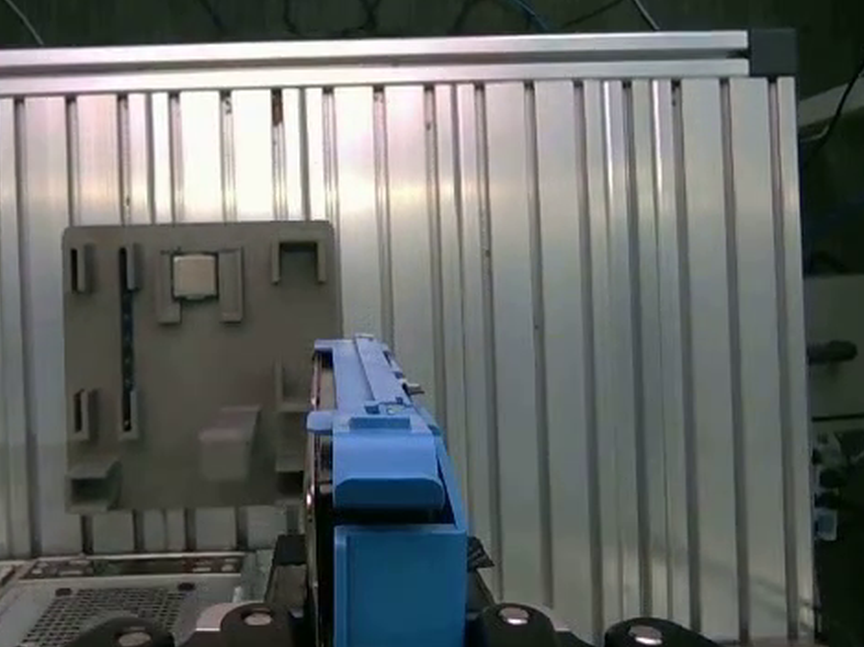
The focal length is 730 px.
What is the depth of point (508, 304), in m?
0.575
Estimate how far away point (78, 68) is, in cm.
56.5
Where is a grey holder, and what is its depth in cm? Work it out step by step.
Pixel: (192, 320)
Edge pixels: (199, 224), (207, 507)
Span in pixels = √((207 − 199)² + (507 − 224)²) = 283 px
True span ≈ 21.8 cm
Depth = focal length × true span / span in pixels = 730 × 21.8 / 283 = 56.2 cm
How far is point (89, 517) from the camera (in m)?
0.563
